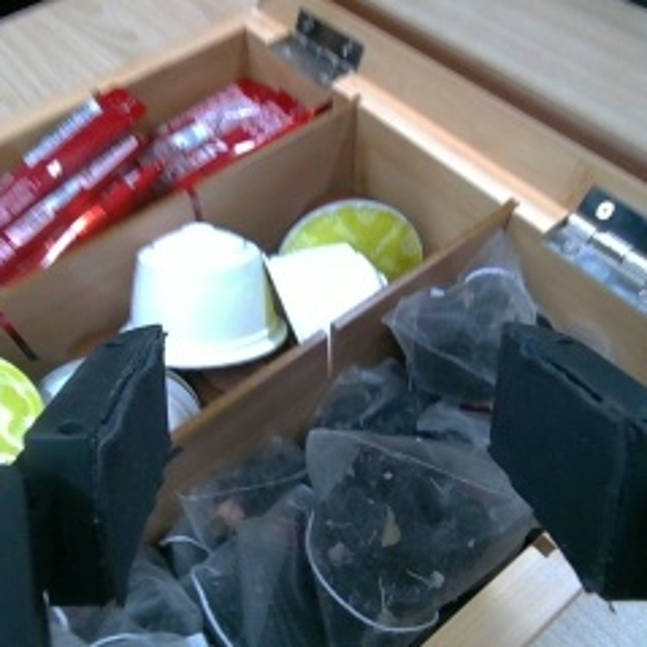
Left or right: which way does the cup located at (204, 293) travel to reach the box located at (426, 139) in this shot? Right
The box located at (426, 139) doesn't move. Which direction in the frame, up or down, does the metal hinge located at (626, 253) have to travel to reach it? Up
If the box located at (426, 139) stays put, which way does the metal hinge located at (626, 253) go to reach it, right or left? Left
Is the cup located at (204, 293) narrow enough for a parallel gripper with a 0.019 meters stroke? No
To bring the box located at (426, 139) over to the cup located at (204, 293), does the robot need to move it down or up in the image? Down
